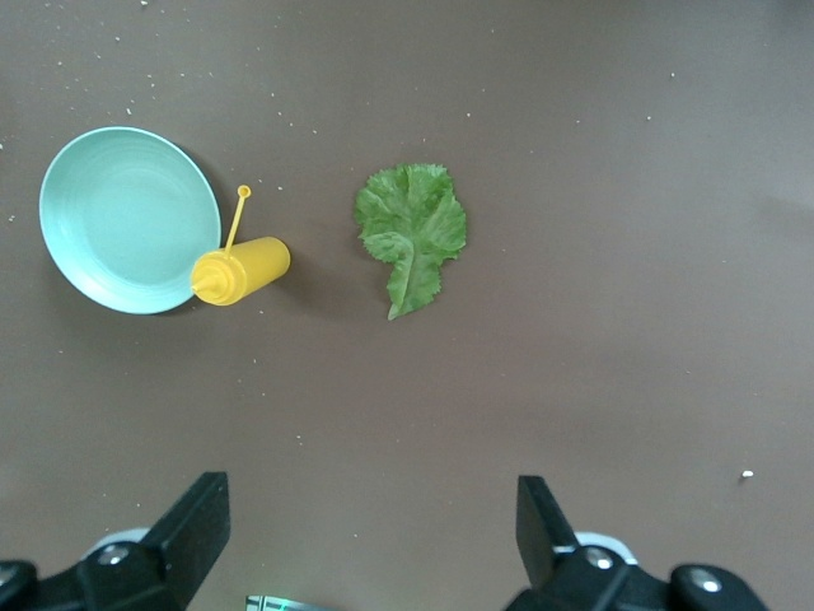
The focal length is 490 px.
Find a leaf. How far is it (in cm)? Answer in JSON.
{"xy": [408, 213], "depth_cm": 52.7}
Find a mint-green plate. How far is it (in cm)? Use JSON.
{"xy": [129, 206], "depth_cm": 54.0}
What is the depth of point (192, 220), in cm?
53.7
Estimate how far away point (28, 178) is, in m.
0.543
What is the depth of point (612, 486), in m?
0.598
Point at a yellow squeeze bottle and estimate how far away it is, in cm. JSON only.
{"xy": [230, 273], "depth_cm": 40.3}
